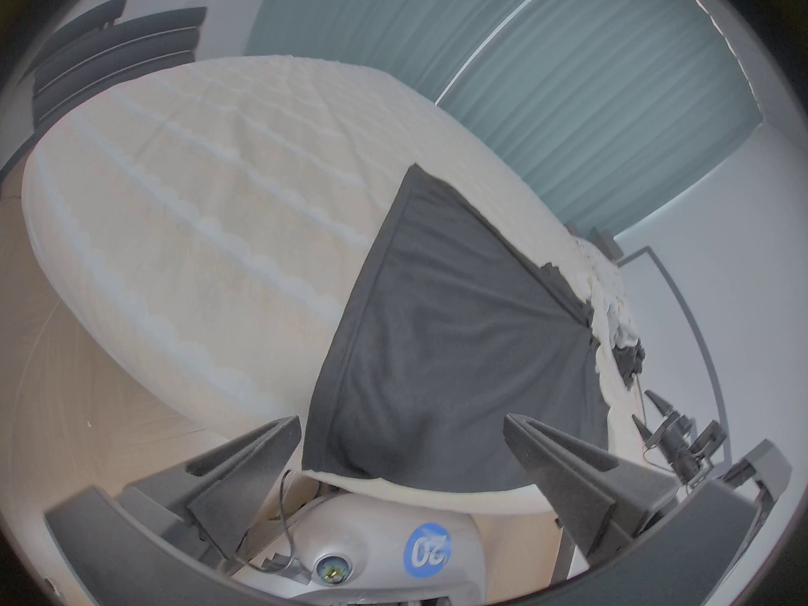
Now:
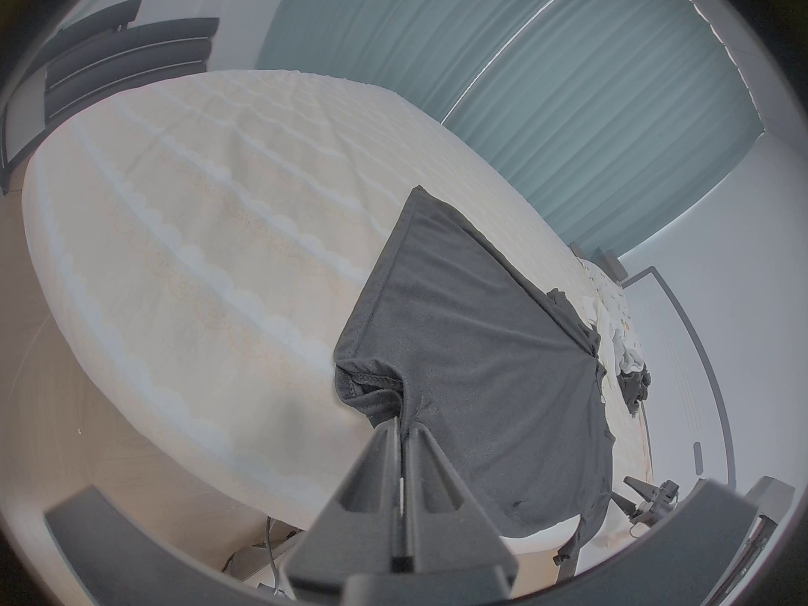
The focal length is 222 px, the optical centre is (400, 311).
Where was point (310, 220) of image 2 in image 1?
[316, 194]
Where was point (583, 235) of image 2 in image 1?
[580, 214]
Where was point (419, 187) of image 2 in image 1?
[415, 165]
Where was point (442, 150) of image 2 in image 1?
[436, 130]
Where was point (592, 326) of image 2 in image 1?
[586, 300]
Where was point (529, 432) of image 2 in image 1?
[525, 390]
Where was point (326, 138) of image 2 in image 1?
[325, 120]
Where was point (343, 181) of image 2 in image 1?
[344, 159]
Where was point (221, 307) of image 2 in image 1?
[241, 269]
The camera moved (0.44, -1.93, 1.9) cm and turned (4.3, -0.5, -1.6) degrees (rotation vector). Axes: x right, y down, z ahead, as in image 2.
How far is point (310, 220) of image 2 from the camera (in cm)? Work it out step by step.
Same point in image 1: (316, 194)
Lens distortion: too large to triangulate
Depth ≈ 18.4 cm
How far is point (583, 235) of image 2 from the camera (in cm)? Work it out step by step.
Same point in image 1: (580, 214)
Lens distortion: too large to triangulate
Depth ≈ 139.7 cm
